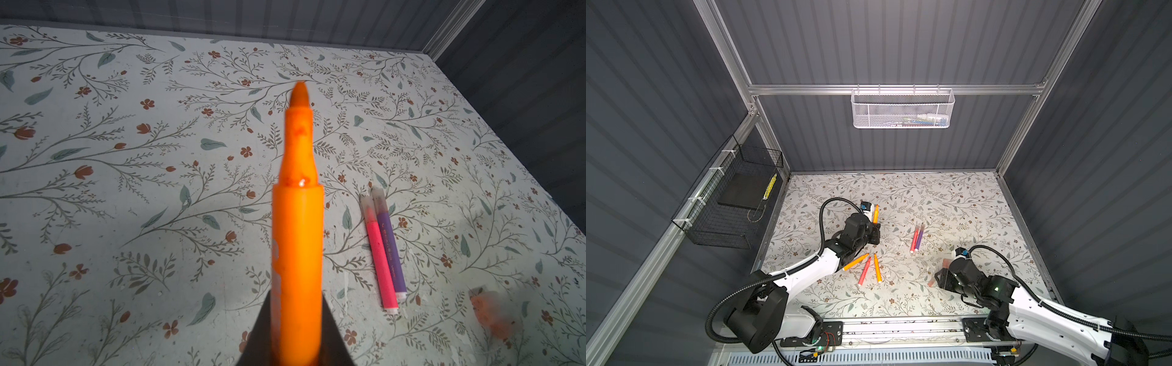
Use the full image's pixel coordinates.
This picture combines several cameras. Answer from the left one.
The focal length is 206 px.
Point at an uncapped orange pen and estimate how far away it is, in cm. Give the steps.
Pixel: (297, 222)
Edge pixels: (272, 223), (323, 224)
Apparent size = √((323 - 272)² + (224 - 223)²) = 51 px
Real size ≈ 1.4 cm
Depth = focal length · real size / apparent size = 206 · 1.4 / 51 = 5.7 cm
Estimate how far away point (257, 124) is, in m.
0.31
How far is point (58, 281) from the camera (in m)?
0.17
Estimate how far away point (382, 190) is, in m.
0.30
